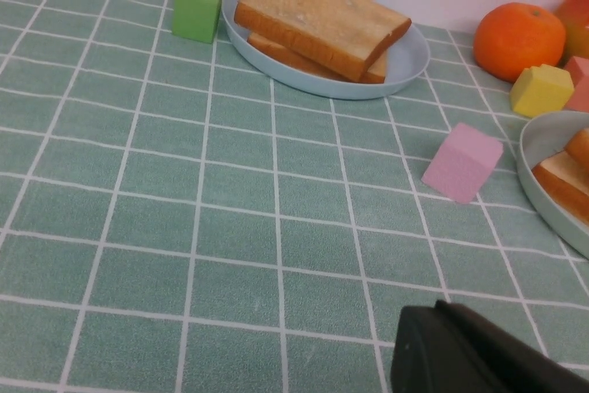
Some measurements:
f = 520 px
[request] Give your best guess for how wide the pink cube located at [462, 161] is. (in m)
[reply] 0.04 m
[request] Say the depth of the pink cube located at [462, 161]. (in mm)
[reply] 339 mm
